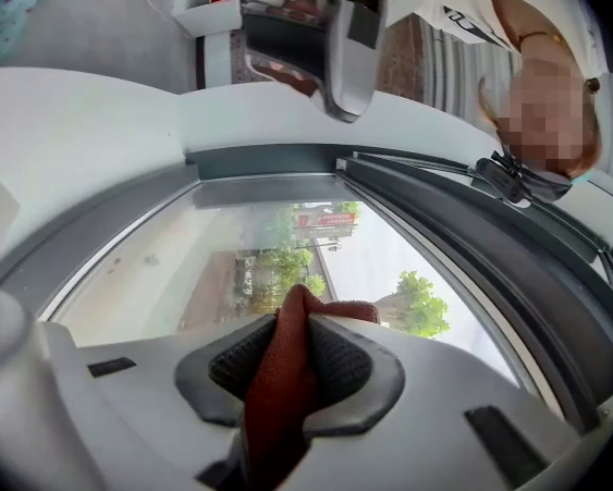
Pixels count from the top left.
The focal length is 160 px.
Q1. Give me the depth of the surface at column 238, row 157. [centimeters] Tell me briefly.
A1. About 54.4cm from the camera.

Q2. camera to the surface at column 376, row 218 distance pls
[centimeters] Answer in a sentence.
A2. I'd say 35.5cm.

Q3. Can you estimate how far the surface at column 376, row 218 is from the surface at column 238, row 157? [centimeters] Tell me briefly.
A3. ~53.6cm

Q4. Quick one: depth of the surface at column 326, row 140? [centimeters] Tell me briefly.
A4. Estimated at 59.6cm.

Q5. Which object has the greater depth, the surface at column 166, row 129 or the surface at column 303, row 109? Answer in a sentence.
A5. I'd go with the surface at column 303, row 109.

Q6. Camera-to-surface at column 161, row 144 range? [centimeters] Tell me briefly.
A6. Roughly 35.6cm from the viewpoint.

Q7. From the surface at column 303, row 109, how far is the surface at column 166, row 129? [centimeters] Answer in a sentence.
A7. I'd say 51.3cm.

Q8. How far is the surface at column 269, row 136 from where the picture was taken? [centimeters] Answer in a sentence.
A8. Its depth is about 55.1cm.

